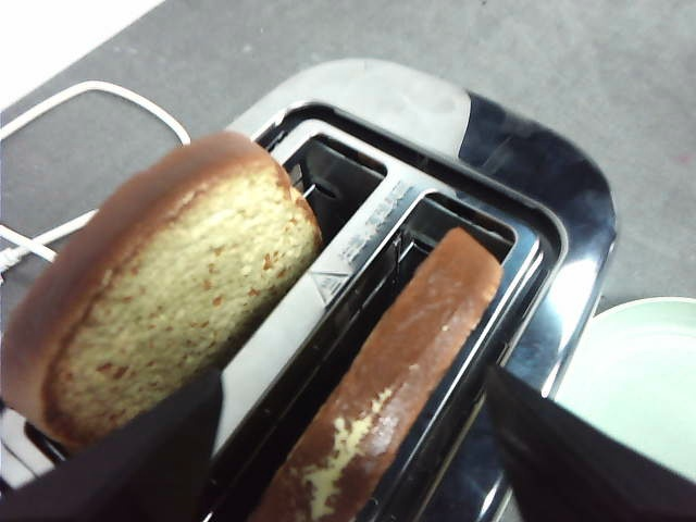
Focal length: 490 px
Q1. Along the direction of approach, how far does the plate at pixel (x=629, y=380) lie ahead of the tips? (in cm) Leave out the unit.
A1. 17.5

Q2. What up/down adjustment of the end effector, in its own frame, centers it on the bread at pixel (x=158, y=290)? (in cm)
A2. up: 1.5

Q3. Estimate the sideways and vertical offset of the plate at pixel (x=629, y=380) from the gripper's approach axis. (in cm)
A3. right: 17.9 / down: 11.7

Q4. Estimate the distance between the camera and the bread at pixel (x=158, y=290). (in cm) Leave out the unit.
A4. 13.7

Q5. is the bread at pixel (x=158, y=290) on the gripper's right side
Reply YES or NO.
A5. NO

